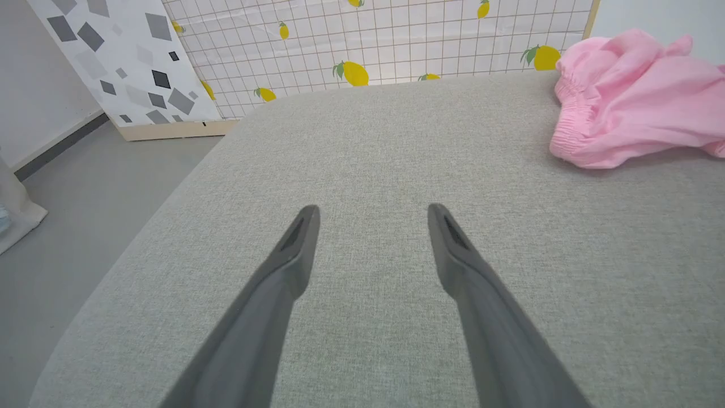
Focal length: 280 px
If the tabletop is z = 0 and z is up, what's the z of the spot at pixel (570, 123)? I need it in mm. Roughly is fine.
29mm
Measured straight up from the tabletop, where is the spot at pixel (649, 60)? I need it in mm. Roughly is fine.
40mm
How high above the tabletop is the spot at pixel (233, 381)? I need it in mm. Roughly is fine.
122mm
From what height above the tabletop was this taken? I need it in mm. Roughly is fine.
179mm
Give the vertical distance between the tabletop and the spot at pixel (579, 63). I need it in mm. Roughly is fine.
16mm
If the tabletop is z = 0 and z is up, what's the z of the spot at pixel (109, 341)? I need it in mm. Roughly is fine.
0mm
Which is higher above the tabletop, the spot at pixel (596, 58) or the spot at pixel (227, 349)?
the spot at pixel (227, 349)
